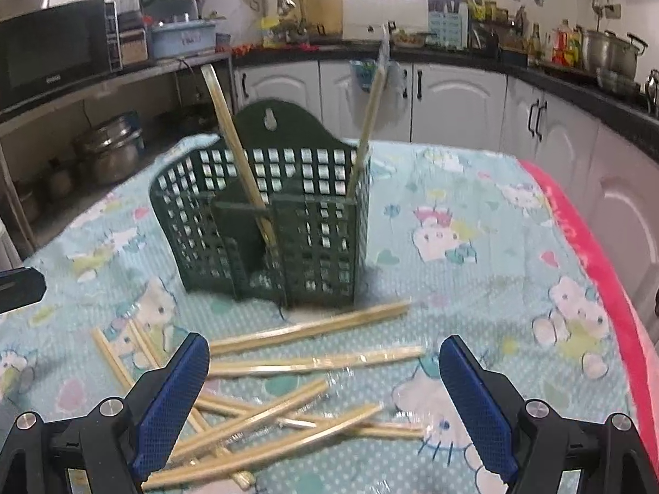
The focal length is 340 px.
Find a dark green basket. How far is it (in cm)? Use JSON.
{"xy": [301, 168], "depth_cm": 28.0}
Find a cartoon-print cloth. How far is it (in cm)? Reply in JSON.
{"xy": [470, 237], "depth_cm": 35.3}
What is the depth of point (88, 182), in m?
0.919
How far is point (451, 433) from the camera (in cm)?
18.0
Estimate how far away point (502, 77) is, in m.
1.083
